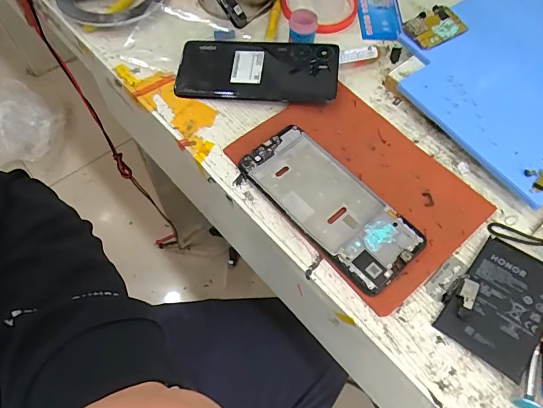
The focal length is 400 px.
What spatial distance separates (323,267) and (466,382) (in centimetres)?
13.1

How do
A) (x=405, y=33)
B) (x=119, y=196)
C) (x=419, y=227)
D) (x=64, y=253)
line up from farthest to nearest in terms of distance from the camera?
(x=119, y=196) > (x=405, y=33) > (x=419, y=227) > (x=64, y=253)

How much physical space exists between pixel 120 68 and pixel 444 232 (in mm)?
356

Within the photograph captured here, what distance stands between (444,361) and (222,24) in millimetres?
408

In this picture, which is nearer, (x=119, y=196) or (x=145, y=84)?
(x=145, y=84)

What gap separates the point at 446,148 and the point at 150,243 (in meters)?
0.97

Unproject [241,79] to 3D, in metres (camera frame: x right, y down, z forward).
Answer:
(-0.030, -0.125, 0.410)

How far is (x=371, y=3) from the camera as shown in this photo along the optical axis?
0.50 m

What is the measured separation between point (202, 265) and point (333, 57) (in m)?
0.88

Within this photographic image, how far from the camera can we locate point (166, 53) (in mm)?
440

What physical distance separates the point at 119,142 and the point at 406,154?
55.9 centimetres

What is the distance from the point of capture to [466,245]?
1.136ft

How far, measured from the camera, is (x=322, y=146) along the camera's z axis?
387 mm

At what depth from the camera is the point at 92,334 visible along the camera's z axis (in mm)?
197

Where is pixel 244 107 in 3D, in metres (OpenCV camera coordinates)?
(-0.027, -0.097, 0.405)

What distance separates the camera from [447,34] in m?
0.43

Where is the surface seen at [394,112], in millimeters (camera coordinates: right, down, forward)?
(127, -95, 418)

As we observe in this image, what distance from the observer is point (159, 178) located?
32.85 inches

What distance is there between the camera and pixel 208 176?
0.38 metres

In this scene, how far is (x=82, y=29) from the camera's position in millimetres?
451

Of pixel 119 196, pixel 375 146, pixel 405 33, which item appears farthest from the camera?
pixel 119 196

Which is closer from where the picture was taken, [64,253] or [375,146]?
[64,253]

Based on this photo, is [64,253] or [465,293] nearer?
[64,253]
